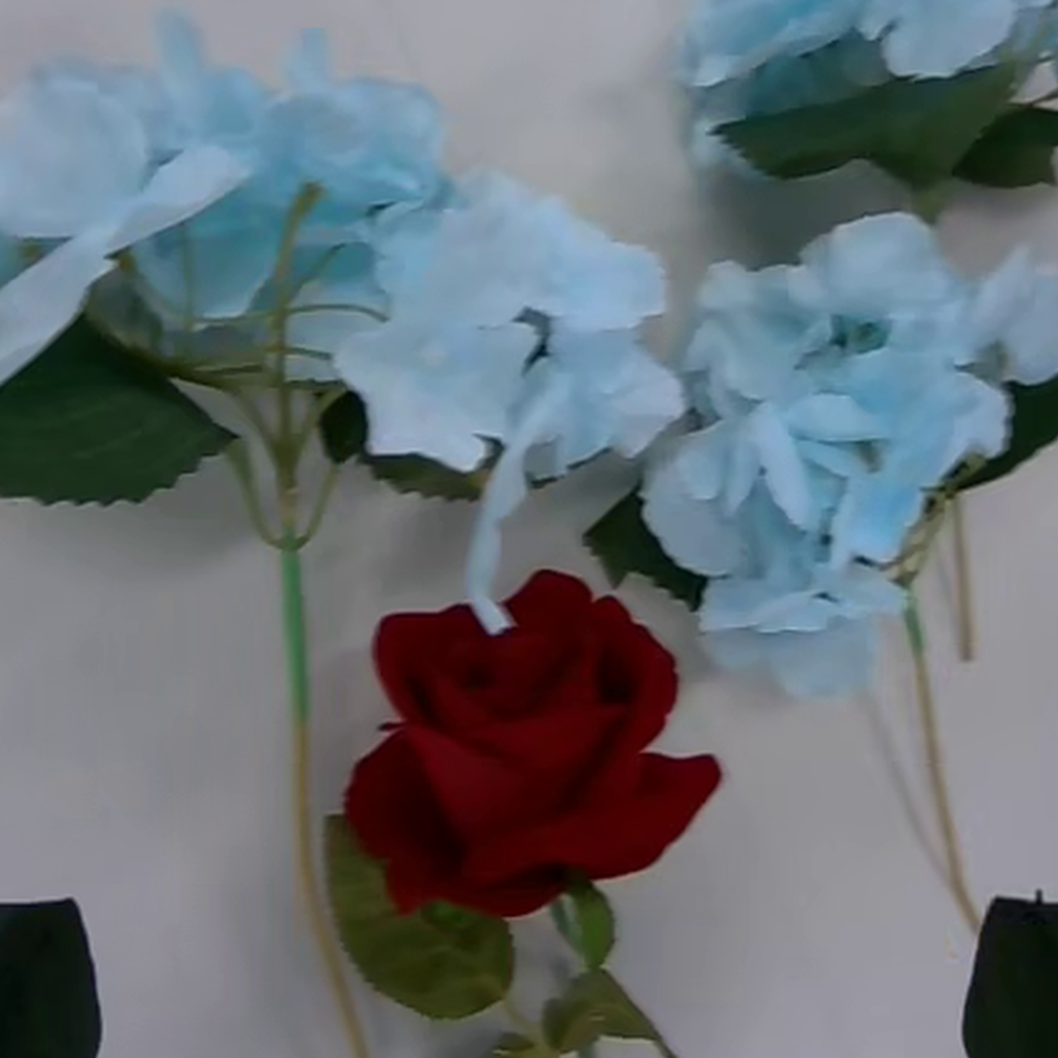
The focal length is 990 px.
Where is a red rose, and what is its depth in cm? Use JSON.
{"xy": [522, 762], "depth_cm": 23.4}
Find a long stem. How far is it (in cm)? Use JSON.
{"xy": [925, 696], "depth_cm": 37.4}
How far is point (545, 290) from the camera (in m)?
0.218
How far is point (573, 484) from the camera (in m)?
0.311
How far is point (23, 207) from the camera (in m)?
0.194
